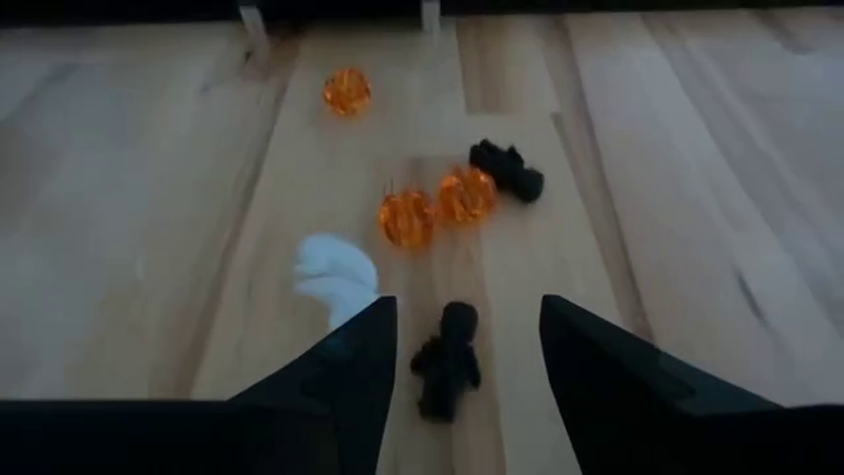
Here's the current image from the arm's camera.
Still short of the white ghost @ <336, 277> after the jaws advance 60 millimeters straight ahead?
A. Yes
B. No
B. No
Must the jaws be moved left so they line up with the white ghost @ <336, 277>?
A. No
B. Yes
B. Yes
